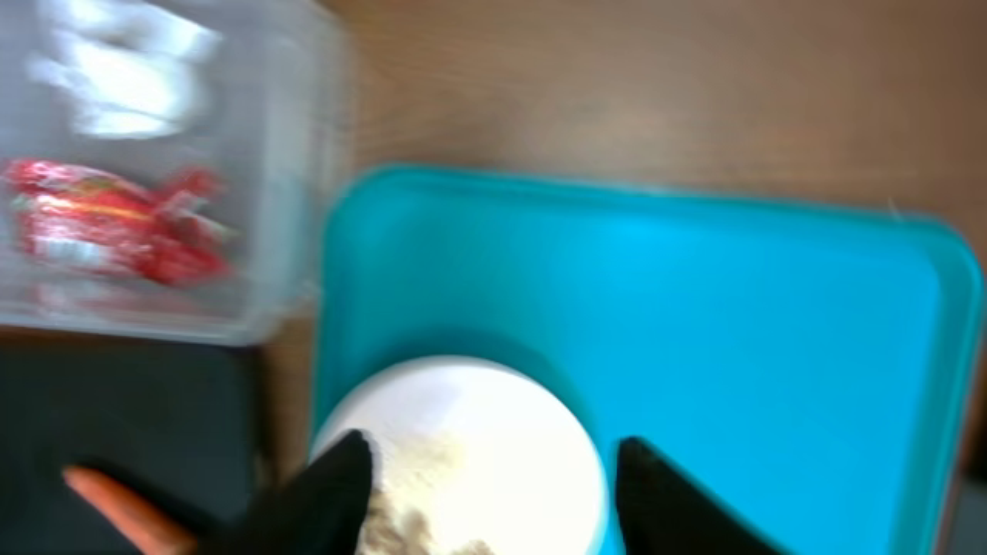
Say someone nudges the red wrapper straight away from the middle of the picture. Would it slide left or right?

left

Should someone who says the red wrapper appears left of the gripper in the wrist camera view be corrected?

no

